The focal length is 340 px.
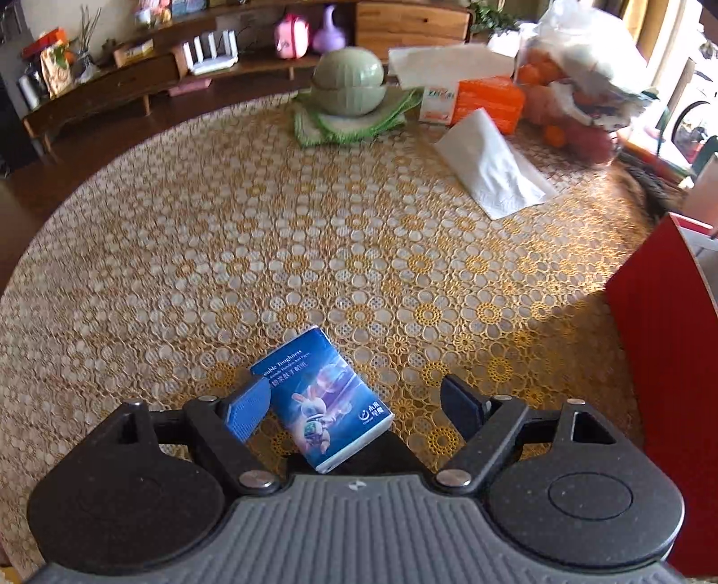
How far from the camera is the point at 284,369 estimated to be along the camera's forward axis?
0.185 meters

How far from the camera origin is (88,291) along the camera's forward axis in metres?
0.245

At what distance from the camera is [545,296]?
0.250 meters

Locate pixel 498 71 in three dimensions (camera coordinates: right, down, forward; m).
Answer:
(0.171, -0.271, 0.307)

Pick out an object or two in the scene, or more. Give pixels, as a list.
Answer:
- lace-covered counter (269,234)

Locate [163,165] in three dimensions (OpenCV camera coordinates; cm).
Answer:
(-23.3, -16.1, 33.7)

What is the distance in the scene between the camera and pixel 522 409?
85 millimetres

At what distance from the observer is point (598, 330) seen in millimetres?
234

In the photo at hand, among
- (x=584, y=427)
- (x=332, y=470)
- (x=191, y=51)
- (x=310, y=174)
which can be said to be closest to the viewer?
(x=584, y=427)

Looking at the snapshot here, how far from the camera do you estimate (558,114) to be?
33.6 centimetres

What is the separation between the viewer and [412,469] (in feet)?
0.590

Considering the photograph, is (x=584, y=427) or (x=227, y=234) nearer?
(x=584, y=427)

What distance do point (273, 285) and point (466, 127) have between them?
26.8 cm

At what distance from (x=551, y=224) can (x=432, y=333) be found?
0.187 metres

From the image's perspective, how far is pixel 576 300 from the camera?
24.9cm

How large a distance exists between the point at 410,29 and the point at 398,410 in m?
1.543

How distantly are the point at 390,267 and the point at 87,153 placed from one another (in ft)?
6.013

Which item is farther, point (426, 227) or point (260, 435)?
point (426, 227)
